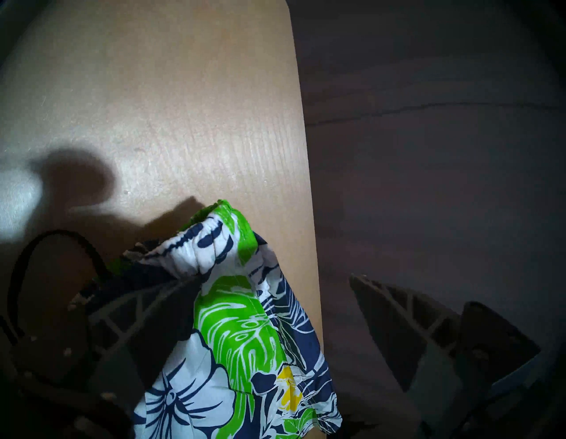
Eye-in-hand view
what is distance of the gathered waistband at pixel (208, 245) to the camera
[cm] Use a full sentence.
The camera depth at the gathered waistband at pixel (208, 245) is 11.6 cm.

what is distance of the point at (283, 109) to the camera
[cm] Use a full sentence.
The camera depth at the point at (283, 109) is 23.4 cm.

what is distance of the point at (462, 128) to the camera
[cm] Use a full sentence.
The camera depth at the point at (462, 128) is 50.5 cm.

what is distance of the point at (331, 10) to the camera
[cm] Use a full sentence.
The camera depth at the point at (331, 10) is 58.3 cm.

